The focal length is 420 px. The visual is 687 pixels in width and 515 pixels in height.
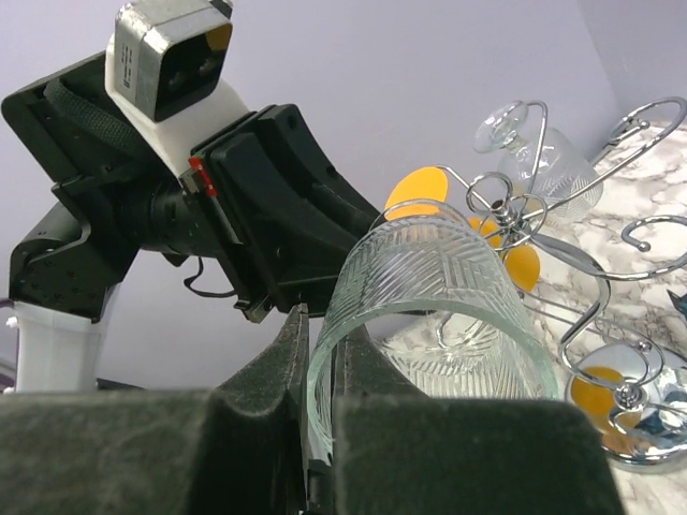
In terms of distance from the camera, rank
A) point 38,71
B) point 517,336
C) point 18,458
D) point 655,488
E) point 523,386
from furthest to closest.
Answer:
point 38,71 → point 655,488 → point 523,386 → point 517,336 → point 18,458

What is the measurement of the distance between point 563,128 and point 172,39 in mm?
765

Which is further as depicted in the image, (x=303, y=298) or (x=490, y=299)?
(x=303, y=298)

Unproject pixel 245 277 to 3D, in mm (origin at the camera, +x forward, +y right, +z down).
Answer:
(228, -55, 9)

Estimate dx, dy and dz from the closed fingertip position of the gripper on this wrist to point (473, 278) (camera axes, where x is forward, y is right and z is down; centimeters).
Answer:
(-3.4, 4.1, -1.5)

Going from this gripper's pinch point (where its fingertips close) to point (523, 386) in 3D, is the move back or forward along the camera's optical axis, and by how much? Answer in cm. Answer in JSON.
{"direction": "back", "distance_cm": 2.4}

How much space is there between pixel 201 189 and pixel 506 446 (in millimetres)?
190

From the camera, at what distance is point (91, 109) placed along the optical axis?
0.224 m

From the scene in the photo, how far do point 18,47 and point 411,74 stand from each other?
0.508m

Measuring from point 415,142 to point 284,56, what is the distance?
24.4cm

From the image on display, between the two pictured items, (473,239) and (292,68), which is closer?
(473,239)

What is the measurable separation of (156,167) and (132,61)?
0.088 meters

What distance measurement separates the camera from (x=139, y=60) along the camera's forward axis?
0.166 meters

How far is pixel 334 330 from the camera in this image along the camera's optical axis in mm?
109

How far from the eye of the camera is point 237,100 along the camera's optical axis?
0.219m

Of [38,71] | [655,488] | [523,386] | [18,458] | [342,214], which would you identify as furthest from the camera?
[38,71]

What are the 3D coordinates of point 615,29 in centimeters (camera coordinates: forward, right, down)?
(64.8, 41.9, -36.0)

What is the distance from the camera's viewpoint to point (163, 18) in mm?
161

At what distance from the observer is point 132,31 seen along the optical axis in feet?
0.520

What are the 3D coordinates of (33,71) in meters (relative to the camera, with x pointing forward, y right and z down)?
(0.496, -0.374, -0.226)

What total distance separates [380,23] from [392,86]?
0.290 feet

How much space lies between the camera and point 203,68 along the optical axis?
18.7 cm

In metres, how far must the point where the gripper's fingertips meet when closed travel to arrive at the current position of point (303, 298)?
0.083

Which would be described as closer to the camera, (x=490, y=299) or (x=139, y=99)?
(x=490, y=299)

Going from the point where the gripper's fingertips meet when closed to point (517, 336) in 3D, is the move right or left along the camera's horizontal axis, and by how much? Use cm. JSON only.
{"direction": "right", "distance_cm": 4.9}

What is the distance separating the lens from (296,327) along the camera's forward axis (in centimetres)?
12.0

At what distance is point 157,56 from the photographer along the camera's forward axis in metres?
0.160
